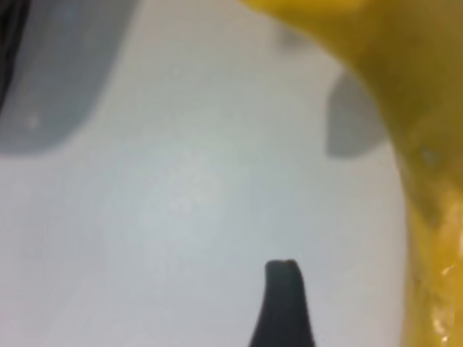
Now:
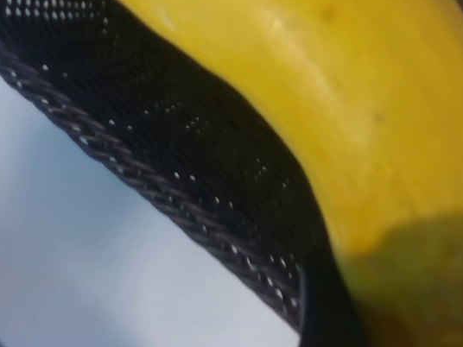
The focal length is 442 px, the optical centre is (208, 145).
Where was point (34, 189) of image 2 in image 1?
out of view
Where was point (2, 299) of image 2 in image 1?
out of view
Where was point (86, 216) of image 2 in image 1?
out of view
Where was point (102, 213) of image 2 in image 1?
out of view
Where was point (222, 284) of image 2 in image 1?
out of view
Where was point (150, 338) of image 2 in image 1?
out of view
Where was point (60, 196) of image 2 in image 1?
out of view
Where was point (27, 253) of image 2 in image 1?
out of view
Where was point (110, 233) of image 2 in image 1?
out of view
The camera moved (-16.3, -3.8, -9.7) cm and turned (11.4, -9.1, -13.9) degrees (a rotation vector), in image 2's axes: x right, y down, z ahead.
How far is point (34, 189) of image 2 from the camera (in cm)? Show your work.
Match in image 1: out of view, so can't triangulate
Estimated depth ≈ 34.0 cm
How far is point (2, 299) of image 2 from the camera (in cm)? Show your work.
Match in image 1: out of view, so can't triangulate
Estimated depth ≈ 35.1 cm
